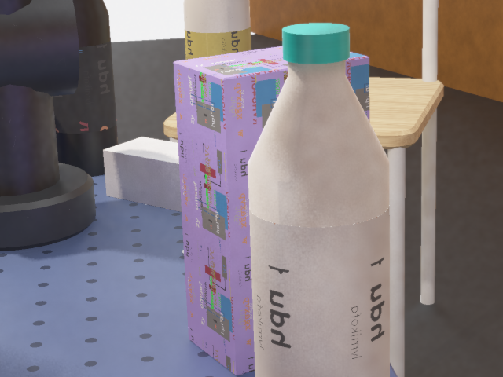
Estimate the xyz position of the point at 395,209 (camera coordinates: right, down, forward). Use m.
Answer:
(0.238, 0.034, 1.962)

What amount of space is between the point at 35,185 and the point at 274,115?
39.1cm

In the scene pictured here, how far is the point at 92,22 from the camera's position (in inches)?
39.62

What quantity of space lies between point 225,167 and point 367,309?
0.124 m

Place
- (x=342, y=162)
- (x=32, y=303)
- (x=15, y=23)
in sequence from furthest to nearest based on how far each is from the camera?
1. (x=15, y=23)
2. (x=32, y=303)
3. (x=342, y=162)

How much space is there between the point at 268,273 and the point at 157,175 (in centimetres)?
41.4

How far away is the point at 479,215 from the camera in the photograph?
2.924m

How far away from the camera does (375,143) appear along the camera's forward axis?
53.4 cm

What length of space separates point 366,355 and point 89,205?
402 mm

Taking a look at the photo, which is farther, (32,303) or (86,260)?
(86,260)

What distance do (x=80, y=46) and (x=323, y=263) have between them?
534 mm

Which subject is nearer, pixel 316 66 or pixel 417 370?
pixel 316 66

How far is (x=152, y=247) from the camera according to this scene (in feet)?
2.834

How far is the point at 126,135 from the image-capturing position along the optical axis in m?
3.798

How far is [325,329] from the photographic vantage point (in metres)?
0.537

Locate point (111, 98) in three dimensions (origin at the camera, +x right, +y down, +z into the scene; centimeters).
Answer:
(-12.3, -7.9, 104.0)

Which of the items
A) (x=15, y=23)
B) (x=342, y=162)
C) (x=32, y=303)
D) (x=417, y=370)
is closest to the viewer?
(x=342, y=162)

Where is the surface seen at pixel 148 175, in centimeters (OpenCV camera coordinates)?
(-8.2, -1.0, 94.9)

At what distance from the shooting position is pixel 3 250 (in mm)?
866

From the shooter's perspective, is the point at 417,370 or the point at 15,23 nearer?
the point at 15,23

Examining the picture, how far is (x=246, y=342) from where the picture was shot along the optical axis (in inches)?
25.81

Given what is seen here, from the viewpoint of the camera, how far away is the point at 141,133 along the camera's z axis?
382.0 centimetres

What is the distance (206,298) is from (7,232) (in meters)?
0.240
